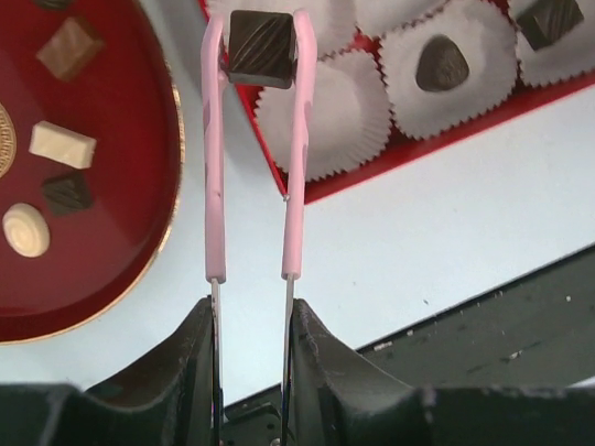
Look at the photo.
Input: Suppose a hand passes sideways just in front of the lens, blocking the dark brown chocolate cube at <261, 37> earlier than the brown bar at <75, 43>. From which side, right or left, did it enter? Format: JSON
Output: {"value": "right"}
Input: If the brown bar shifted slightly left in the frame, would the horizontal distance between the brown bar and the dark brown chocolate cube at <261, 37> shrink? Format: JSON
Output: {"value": "no"}
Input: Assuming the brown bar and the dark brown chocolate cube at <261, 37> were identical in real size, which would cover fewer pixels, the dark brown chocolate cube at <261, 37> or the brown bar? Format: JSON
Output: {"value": "the brown bar"}
